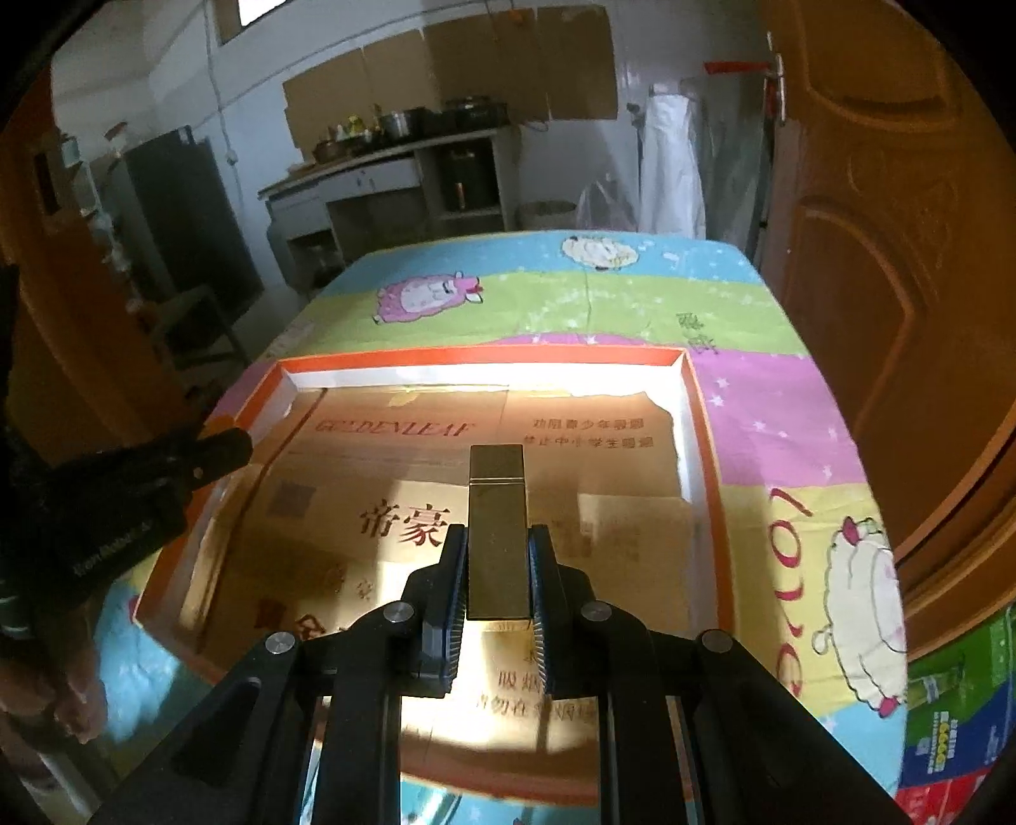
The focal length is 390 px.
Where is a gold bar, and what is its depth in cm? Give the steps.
Position in the image: (499, 522)
Edge pixels: (468, 532), (527, 532)
Size in pixels = 527 - 468 = 59 px
Physical size: about 1.7 cm
Distance = focal length * physical size / size in pixels = 390 * 1.7 / 59 = 11.2 cm
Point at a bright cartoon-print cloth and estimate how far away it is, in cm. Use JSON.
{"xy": [816, 597], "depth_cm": 13.3}
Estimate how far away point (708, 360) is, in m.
0.255
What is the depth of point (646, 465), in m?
0.197
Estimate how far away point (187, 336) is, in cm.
167.8
